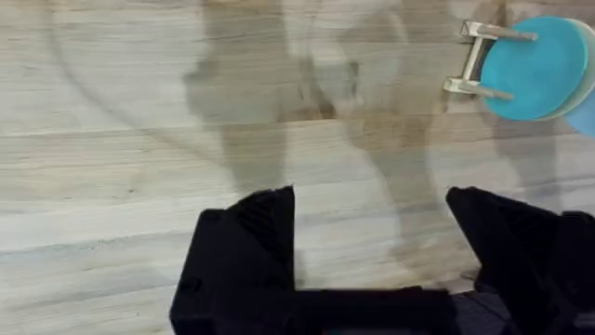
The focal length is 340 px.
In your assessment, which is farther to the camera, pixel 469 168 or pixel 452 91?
pixel 469 168

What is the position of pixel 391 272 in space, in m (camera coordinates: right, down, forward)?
(0.165, 0.173, 0.577)

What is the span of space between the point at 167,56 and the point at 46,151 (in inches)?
6.54

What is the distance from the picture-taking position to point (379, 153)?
0.47m

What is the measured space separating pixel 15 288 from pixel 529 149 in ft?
2.46

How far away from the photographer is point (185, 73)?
14.30 inches

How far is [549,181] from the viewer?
57.9 cm

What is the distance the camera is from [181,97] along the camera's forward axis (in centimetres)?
37.3

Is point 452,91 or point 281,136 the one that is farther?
point 452,91

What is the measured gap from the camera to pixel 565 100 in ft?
1.18

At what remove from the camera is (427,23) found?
1.336 ft

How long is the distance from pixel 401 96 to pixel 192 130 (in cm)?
26.5

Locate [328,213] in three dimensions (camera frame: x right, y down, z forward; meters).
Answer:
(0.049, 0.062, 0.491)

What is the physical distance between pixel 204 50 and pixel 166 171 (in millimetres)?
148

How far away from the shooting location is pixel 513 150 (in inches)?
20.78

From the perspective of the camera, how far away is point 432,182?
1.691ft

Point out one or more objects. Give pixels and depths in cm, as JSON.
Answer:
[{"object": "rack", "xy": [476, 58], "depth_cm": 43.1}, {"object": "teal plate", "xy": [535, 69], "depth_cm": 38.2}]
